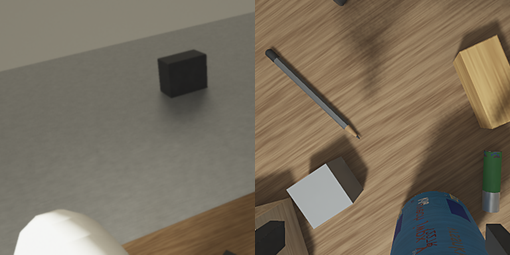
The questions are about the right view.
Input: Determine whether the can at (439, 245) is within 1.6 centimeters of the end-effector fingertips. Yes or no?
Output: no
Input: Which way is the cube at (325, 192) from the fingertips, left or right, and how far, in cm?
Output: 5.2 to the left
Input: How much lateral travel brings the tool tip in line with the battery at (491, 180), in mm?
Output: 75 to the right
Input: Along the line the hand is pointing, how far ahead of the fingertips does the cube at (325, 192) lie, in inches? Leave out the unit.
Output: 3.0
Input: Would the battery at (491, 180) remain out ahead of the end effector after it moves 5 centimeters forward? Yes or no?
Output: yes
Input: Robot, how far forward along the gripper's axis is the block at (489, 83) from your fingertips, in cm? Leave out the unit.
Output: 7.5
